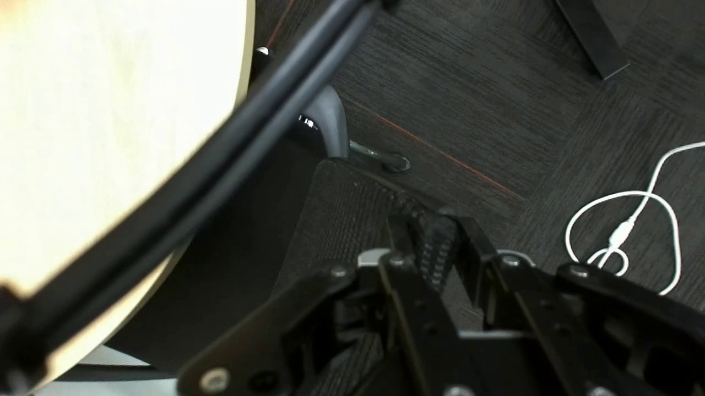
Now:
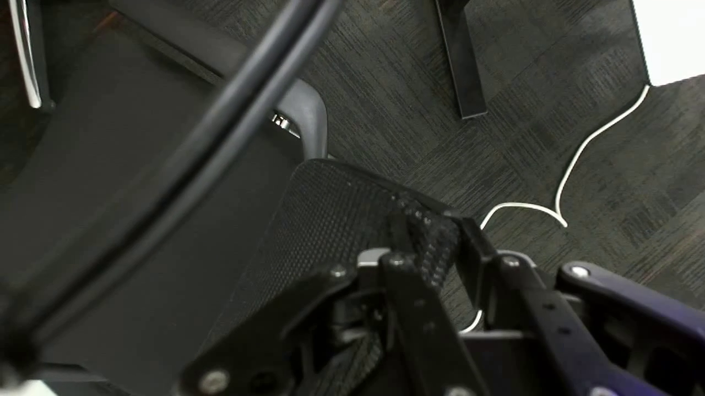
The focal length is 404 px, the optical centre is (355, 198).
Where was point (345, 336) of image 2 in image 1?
on the gripper
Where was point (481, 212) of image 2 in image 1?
[647, 166]
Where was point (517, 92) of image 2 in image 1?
[648, 28]
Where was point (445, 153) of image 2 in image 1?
[590, 119]
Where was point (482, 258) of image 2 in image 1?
on the gripper
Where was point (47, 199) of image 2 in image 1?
hidden
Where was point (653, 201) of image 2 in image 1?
out of view
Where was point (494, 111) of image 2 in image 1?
[629, 57]
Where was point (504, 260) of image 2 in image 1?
on the gripper
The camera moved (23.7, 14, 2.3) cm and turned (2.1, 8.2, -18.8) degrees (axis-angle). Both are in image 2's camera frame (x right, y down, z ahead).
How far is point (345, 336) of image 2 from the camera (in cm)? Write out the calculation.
Same point in image 1: it moves with the camera, so can't triangulate
Estimated depth: about 12.1 cm
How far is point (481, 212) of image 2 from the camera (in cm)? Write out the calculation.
Same point in image 1: (647, 166)
Lens distortion: small
With the camera's turn undone = (647, 166) rotated by (-2.1, -8.2, 18.8) degrees = (561, 262)
Parallax in x = 561 - 481 = 80 px
Pixels from centre = 561 - 355 = 206 px
Depth = (focal length * move right - pixels from centre * move ahead) / parallax = (404 * 23.7 - 206 * 2.3) / 80 = (9574.8 - 473.8) / 80 = 9101 / 80 = 113.8 cm
